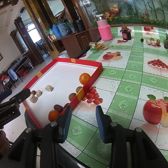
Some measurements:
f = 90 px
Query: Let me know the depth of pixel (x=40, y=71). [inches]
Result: 14.3 in.
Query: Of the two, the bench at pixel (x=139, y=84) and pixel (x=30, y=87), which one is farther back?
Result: Pixel (x=30, y=87).
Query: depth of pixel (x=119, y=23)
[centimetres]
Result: 98.3 cm.
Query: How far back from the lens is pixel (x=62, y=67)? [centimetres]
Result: 37.6 cm.
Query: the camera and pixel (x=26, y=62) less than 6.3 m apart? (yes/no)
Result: Yes.
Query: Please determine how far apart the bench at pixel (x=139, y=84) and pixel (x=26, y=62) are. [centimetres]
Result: 419.3 cm.
